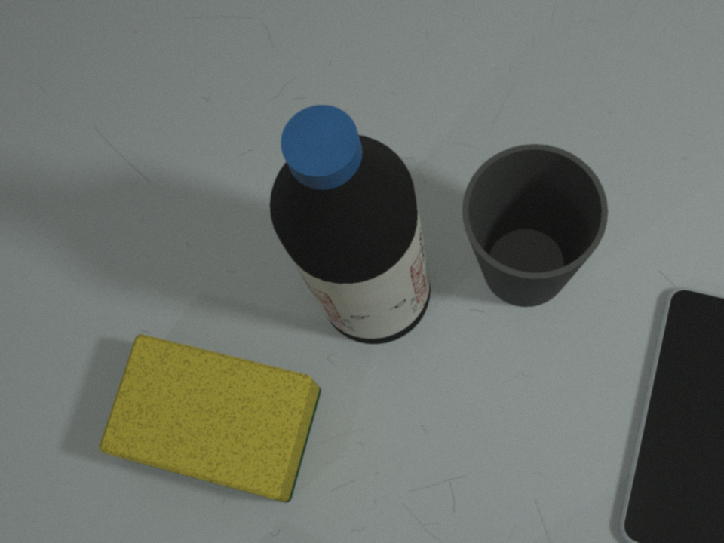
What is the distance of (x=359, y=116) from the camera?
23.37 inches

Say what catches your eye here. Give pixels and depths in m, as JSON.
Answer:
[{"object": "cup", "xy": [533, 221], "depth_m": 0.545}]

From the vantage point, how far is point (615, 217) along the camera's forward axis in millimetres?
555

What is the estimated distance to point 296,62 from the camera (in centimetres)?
61.0

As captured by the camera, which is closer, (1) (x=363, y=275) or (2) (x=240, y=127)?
(1) (x=363, y=275)

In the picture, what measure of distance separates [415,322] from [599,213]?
13.0cm

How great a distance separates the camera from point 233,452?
50.4 centimetres

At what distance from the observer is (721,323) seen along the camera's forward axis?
1.711 feet

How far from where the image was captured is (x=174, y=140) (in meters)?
0.604

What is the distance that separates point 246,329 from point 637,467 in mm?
234

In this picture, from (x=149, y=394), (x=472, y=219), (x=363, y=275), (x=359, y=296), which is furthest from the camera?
(x=149, y=394)

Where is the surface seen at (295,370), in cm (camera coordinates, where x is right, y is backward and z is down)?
(-3.9, -55.0, 5.8)

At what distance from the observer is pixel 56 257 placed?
0.589 metres

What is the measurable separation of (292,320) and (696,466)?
237 mm

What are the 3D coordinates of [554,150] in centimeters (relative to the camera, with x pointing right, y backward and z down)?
(9.6, -47.3, -6.0)

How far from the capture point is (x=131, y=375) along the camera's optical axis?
523mm

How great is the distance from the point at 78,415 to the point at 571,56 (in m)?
0.370

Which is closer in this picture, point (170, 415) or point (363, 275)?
point (363, 275)
